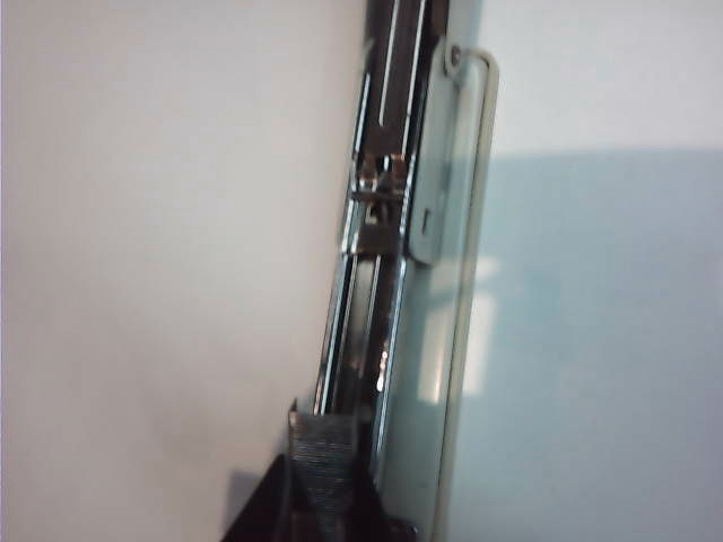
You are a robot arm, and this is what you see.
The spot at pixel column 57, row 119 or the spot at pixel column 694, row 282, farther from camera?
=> spot at pixel column 57, row 119
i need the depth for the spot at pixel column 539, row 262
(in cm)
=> 13.2
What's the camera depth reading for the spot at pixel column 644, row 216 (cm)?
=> 12.5
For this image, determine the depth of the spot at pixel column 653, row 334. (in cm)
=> 12.2
